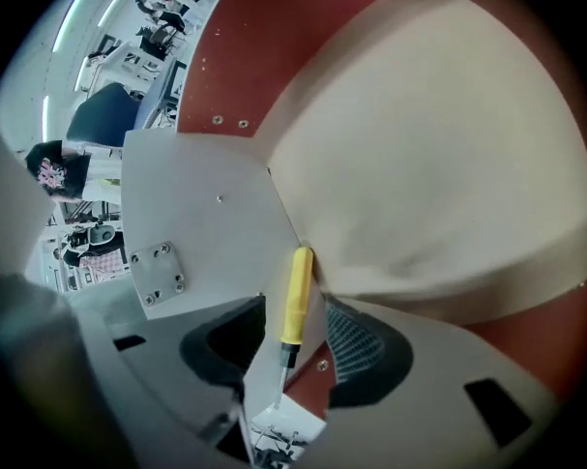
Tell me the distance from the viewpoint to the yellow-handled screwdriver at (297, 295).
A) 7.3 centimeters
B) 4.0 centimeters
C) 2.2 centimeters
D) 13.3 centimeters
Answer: D
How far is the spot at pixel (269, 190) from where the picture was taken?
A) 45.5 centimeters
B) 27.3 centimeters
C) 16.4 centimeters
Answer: C
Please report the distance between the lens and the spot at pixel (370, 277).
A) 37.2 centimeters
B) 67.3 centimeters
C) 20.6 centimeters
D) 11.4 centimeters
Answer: D
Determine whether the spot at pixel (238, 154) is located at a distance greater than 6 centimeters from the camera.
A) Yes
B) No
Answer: A
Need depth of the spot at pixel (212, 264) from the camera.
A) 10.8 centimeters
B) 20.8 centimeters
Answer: A
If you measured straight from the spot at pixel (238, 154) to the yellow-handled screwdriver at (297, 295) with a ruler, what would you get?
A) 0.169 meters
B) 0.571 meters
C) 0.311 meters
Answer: A
